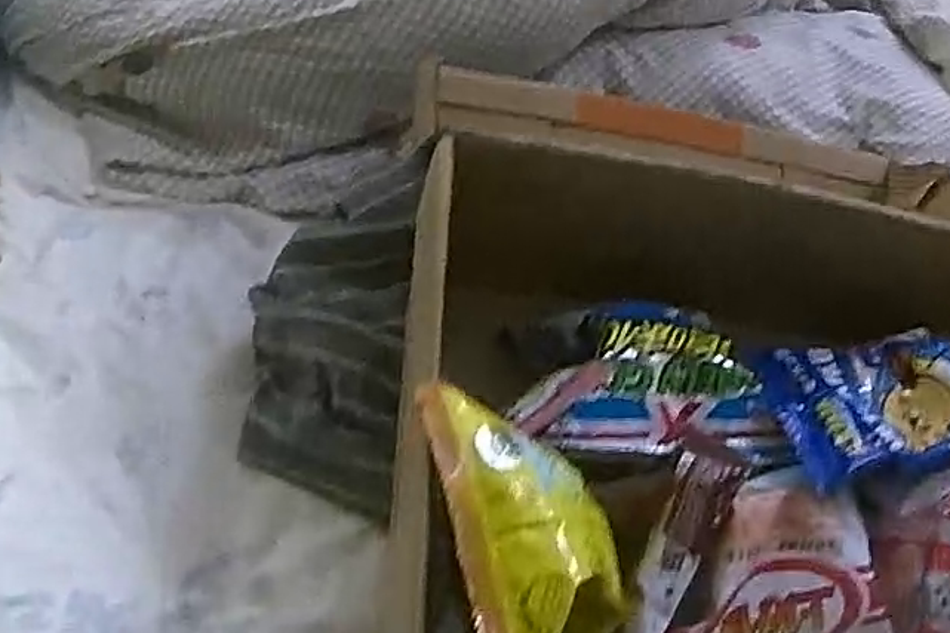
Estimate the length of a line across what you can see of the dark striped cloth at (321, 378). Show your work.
True span ≈ 11.7 cm
Edges: (311, 493), (336, 224)
Span in pixels = √((336 − 311)² + (493 − 224)²) = 270 px
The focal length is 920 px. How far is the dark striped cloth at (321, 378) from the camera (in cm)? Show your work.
Depth = focal length × true span ÷ span in pixels = 920 × 11.7 ÷ 270 = 39.9 cm
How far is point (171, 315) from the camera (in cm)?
44.8
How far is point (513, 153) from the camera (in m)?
0.301
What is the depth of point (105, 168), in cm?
51.6
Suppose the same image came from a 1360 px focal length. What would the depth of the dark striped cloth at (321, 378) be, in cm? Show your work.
Depth = focal length × true span ÷ span in pixels = 1360 × 11.7 ÷ 270 = 58.9 cm
